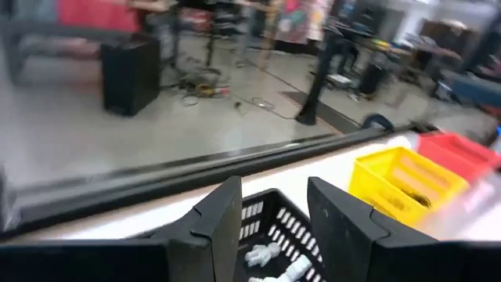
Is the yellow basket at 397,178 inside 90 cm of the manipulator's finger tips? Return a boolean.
True
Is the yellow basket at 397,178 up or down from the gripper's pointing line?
Down.
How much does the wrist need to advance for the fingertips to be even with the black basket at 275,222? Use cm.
Around 12.0 cm.
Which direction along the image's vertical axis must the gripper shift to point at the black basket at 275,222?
Down.
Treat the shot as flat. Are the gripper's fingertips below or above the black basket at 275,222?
Above.
